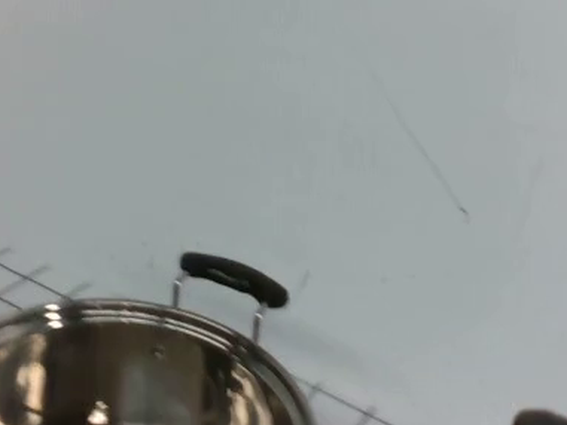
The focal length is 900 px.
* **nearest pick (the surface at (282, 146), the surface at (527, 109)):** The surface at (527, 109).
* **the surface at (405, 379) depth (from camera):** 70.1 cm.
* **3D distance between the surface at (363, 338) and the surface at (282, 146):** 16.5 cm.
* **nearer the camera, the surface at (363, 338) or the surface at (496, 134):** The surface at (496, 134).
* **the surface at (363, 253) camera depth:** 67.1 cm.
